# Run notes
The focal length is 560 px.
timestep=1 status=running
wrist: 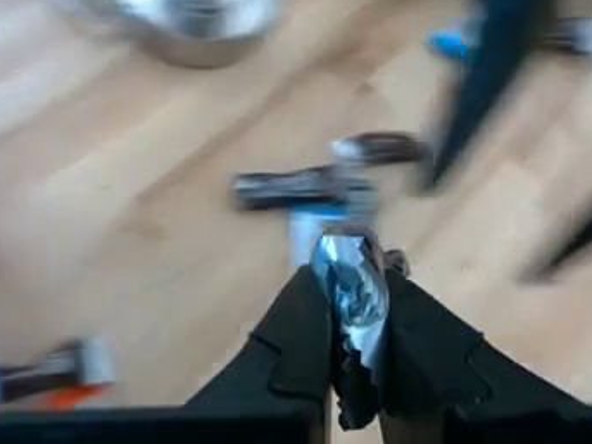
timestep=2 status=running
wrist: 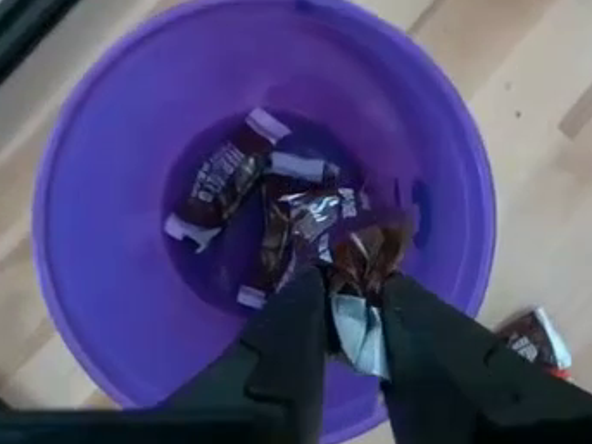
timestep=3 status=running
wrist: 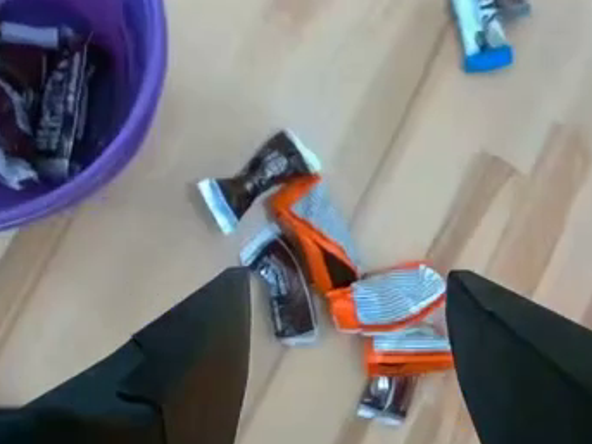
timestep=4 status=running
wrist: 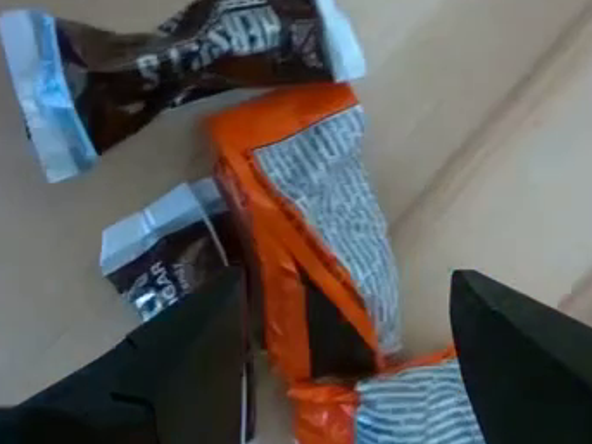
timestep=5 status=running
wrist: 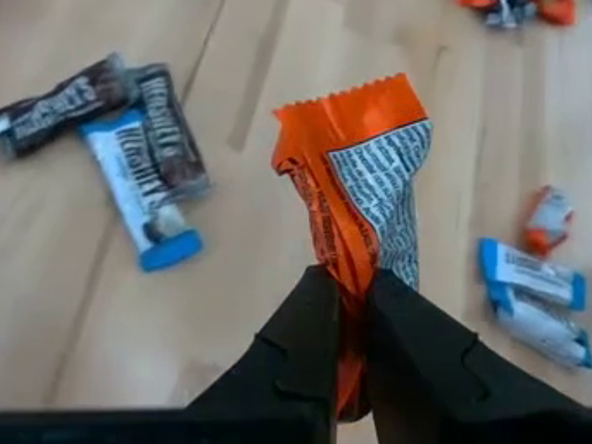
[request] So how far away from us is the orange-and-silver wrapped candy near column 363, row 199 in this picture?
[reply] approximately 10.3 cm
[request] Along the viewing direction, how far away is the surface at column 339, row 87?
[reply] approximately 40.0 cm
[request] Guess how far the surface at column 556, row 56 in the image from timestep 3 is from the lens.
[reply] approximately 38.8 cm
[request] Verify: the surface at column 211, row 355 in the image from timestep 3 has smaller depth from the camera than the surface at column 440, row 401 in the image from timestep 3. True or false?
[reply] true
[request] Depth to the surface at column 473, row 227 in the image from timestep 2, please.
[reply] approximately 18.4 cm
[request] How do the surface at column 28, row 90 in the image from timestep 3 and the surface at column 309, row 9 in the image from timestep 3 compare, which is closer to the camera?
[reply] the surface at column 28, row 90 in the image from timestep 3
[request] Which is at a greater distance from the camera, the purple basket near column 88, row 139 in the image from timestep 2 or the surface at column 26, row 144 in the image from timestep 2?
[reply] the surface at column 26, row 144 in the image from timestep 2
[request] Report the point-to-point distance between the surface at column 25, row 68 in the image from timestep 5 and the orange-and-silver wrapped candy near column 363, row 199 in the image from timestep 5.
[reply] approximately 27.7 cm
